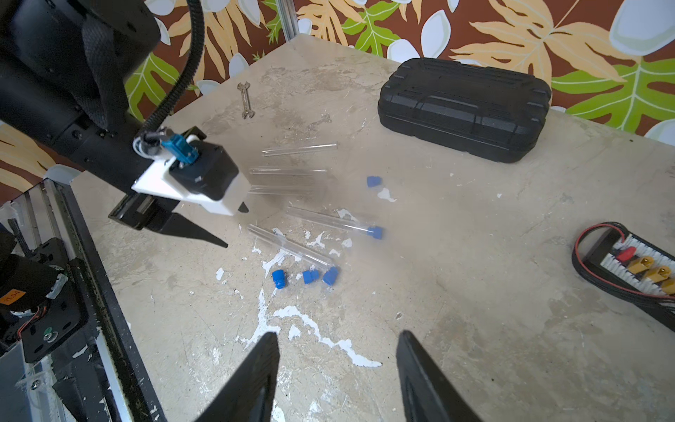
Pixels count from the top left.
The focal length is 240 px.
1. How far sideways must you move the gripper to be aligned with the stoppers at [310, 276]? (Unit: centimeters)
3.6 to the left
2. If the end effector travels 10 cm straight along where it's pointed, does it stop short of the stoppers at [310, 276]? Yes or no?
Yes
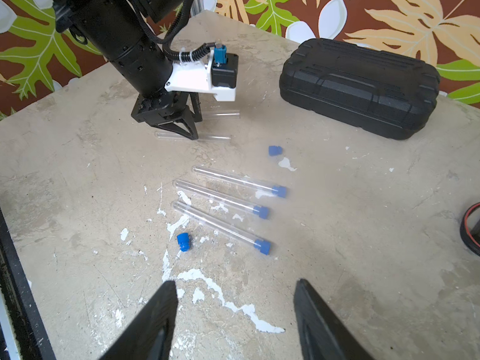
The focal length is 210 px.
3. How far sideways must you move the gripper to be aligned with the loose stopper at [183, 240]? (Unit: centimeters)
7.2 to the left
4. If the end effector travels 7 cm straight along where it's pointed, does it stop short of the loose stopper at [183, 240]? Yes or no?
Yes
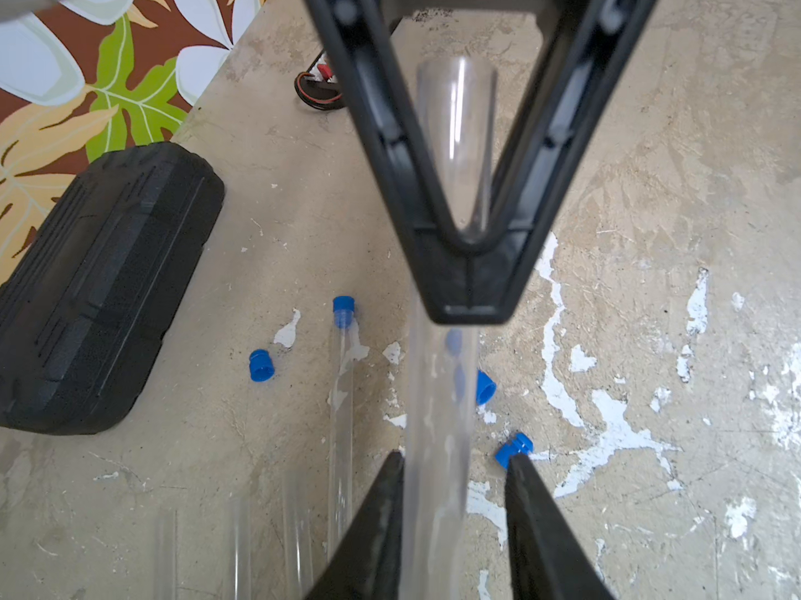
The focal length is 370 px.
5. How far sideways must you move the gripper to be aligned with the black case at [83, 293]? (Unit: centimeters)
29.3 to the left
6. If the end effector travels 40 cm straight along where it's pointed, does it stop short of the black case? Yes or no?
No
